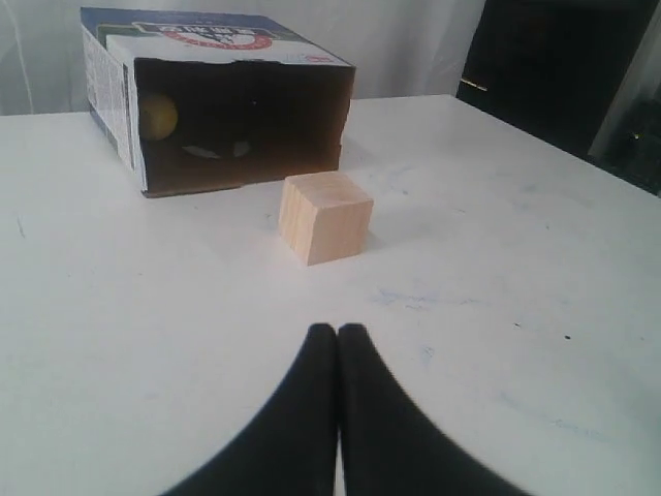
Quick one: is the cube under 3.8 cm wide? Nope.
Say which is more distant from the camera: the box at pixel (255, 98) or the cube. box
